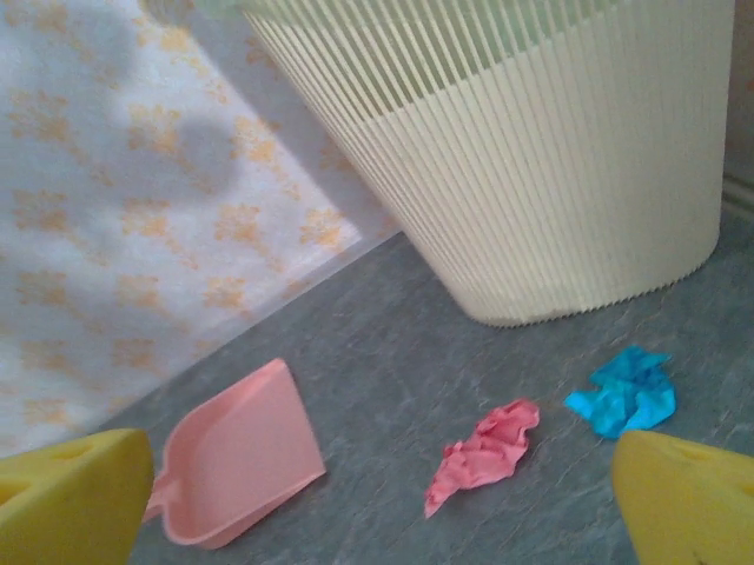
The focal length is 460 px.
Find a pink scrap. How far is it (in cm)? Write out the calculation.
Location: (483, 459)
Endpoints: (425, 503), (538, 413)
Size in the image = √((538 - 425)² + (503 - 413)²) = 144 px
Real size ≈ 8.6 cm
Distance from the camera = focal length · real size / size in the image = 460 · 8.6 / 144 = 27.5 cm
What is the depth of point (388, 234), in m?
0.53
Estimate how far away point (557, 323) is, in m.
0.34
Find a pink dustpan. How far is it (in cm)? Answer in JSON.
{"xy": [242, 452], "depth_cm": 40.4}
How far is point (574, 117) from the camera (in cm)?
22.0
